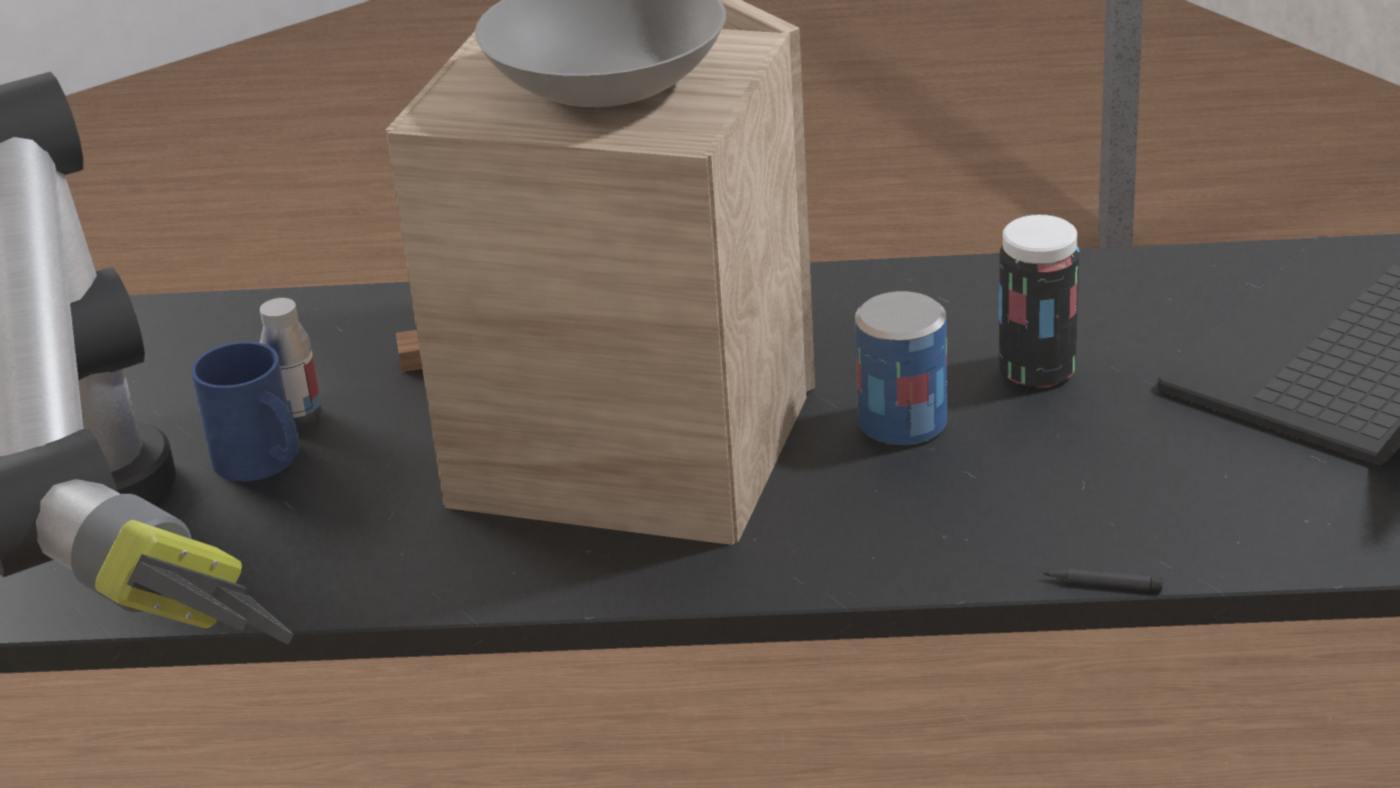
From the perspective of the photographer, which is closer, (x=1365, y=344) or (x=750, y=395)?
(x=750, y=395)

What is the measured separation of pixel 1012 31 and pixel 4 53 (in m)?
2.119

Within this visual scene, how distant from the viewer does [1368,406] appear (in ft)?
6.098

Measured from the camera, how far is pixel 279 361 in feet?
6.285

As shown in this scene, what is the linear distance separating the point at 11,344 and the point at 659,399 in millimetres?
478

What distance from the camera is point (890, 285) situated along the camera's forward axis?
2099 mm

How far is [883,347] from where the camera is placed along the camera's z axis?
1824mm

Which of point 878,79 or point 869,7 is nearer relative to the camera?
point 878,79

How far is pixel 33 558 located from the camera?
1.591 m

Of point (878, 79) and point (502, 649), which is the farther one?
point (878, 79)

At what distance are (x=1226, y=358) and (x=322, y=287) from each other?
0.846 m

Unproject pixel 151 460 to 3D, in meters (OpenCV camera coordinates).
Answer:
(-0.453, 0.055, 1.868)

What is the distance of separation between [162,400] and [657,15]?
23.48 inches

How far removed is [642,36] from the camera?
5.739ft

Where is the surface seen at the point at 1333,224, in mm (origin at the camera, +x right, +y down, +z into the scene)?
(1127, -301, 4027)

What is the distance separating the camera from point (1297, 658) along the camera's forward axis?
3044 mm

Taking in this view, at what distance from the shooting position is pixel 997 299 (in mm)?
2066

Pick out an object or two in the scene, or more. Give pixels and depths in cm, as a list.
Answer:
- bowl (598, 46): 175.2 cm
- mug (245, 411): 186.0 cm
